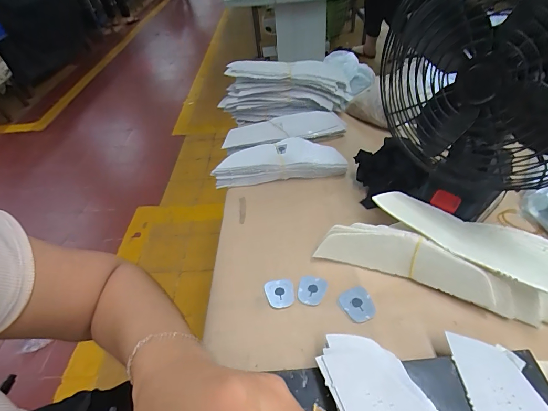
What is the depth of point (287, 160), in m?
0.500
